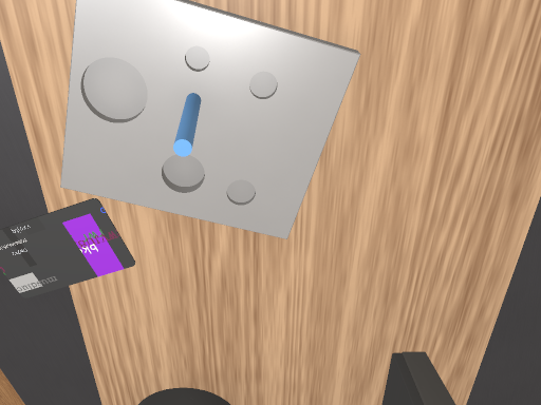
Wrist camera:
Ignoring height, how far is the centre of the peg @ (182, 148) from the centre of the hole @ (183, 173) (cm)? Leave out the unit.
4.3
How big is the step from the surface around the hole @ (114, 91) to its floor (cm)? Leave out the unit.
0.6
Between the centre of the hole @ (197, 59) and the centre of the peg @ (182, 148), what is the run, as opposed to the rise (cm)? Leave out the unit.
2.1
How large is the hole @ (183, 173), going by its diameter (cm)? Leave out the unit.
2.4
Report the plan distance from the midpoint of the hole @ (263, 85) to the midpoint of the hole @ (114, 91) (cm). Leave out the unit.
7.6
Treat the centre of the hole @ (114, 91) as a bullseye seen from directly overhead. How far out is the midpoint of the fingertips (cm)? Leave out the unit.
4.2
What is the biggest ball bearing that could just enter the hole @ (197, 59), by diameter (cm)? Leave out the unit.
1.2
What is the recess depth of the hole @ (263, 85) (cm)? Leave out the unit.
0.3
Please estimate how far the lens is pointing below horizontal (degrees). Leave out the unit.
60
